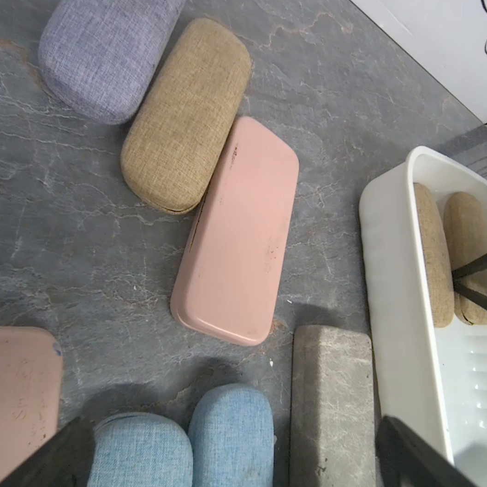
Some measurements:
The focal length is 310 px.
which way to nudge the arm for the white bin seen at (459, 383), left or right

Right

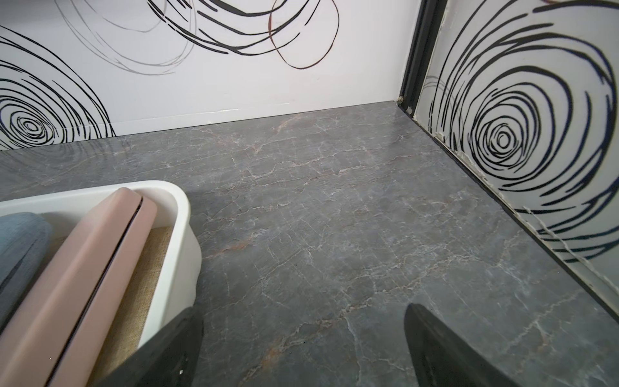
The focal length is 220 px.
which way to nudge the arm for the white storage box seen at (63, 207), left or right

Left

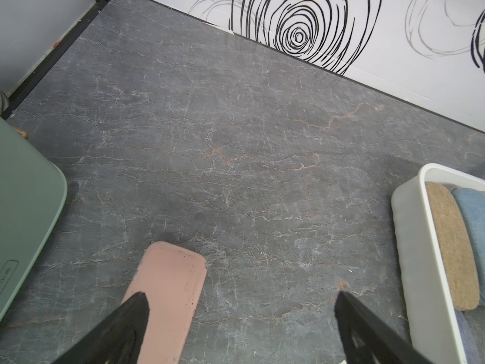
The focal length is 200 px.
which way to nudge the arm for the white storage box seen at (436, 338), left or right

Right

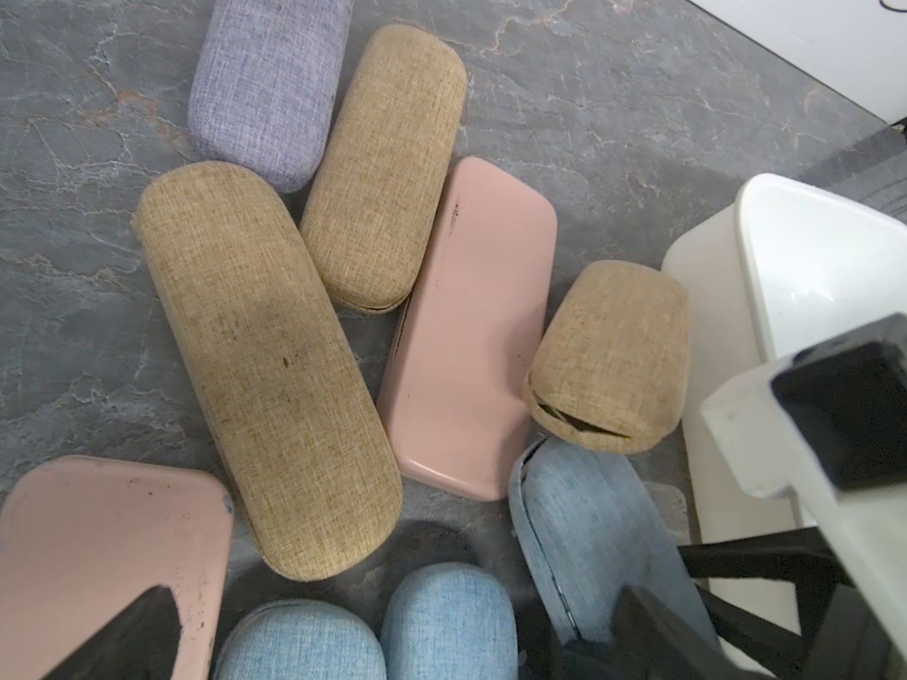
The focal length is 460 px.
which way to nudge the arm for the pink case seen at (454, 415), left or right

Right

